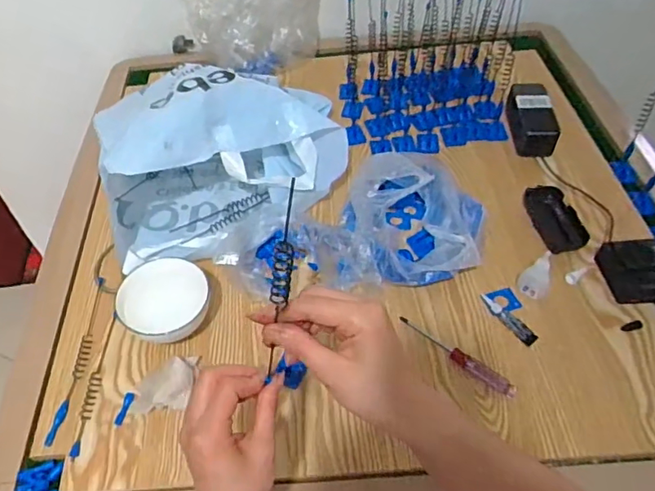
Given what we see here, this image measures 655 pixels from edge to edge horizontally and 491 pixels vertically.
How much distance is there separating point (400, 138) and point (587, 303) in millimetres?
378

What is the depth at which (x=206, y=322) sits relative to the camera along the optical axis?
0.671 m

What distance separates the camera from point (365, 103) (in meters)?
0.956

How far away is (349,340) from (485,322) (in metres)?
0.372

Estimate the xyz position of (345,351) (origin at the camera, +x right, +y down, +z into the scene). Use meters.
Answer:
(0.011, 0.068, 0.346)

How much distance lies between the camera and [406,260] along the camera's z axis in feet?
2.324

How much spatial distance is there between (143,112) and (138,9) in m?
0.625

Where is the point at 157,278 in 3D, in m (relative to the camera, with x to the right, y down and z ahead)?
(-0.212, 0.041, 0.651)

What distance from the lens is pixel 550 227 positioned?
0.738 m

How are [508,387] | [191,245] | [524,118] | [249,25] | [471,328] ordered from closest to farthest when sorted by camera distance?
[508,387] → [471,328] → [191,245] → [524,118] → [249,25]

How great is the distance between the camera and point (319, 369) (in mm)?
347

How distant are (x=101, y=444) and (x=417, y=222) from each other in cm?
49.4

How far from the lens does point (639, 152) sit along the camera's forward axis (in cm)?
82.4

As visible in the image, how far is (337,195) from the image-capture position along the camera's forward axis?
2.707 feet

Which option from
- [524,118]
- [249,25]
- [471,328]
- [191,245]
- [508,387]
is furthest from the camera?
[249,25]

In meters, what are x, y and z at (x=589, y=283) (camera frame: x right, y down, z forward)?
(0.333, 0.049, 0.707)

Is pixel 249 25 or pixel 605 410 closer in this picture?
pixel 605 410

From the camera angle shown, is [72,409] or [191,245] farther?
[191,245]

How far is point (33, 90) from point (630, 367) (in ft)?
4.439

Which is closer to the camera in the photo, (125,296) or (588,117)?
(125,296)

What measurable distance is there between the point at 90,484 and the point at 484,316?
49.4 centimetres

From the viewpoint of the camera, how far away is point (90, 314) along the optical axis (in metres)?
0.689

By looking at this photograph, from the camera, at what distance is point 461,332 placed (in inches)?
26.40
